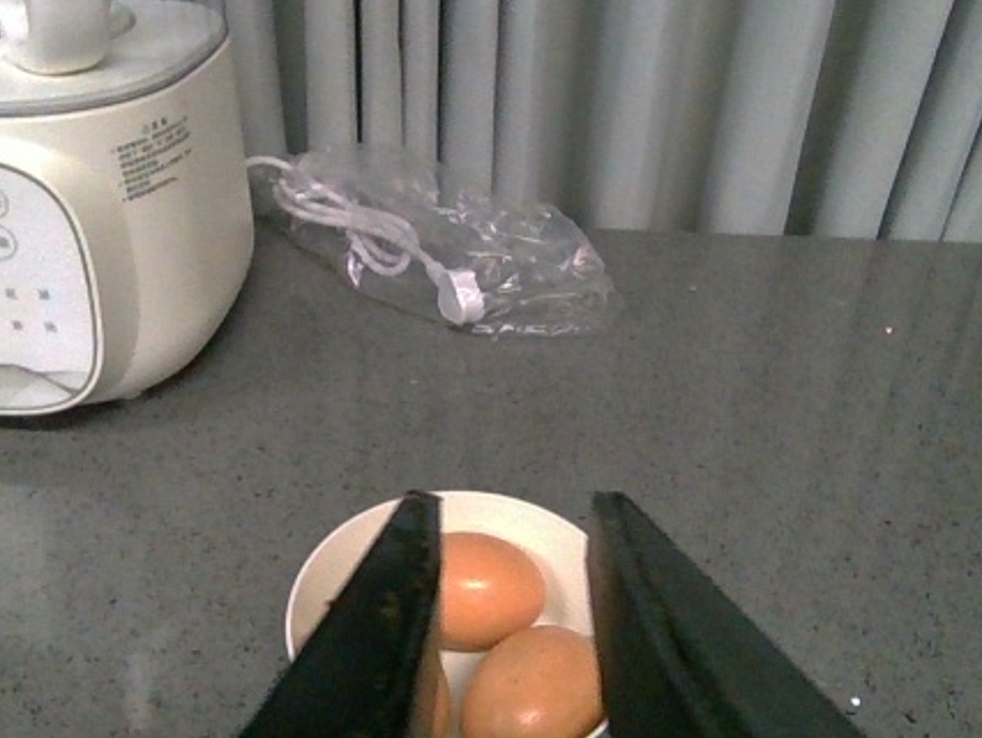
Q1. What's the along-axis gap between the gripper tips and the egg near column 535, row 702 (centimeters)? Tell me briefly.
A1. Close to 10.7 cm.

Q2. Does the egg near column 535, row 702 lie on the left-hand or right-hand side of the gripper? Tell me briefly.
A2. Easy: right.

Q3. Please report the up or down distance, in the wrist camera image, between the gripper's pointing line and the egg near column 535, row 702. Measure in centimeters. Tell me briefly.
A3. You need 17.4 cm down.

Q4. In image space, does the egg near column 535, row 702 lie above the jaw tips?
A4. No.

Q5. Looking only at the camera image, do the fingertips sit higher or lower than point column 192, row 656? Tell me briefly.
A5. The fingertips are higher in the camera image.

